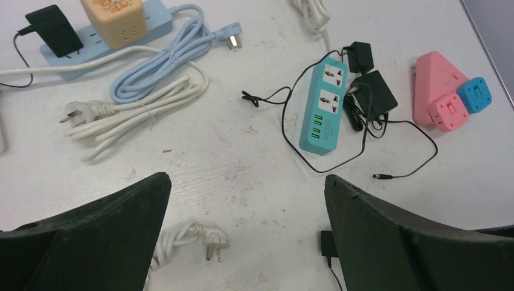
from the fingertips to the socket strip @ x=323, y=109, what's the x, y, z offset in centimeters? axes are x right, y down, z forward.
[11.1, -7.8, 25.7]
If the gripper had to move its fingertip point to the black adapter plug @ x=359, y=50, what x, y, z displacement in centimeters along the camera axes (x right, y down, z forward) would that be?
[19.0, -19.2, 31.3]
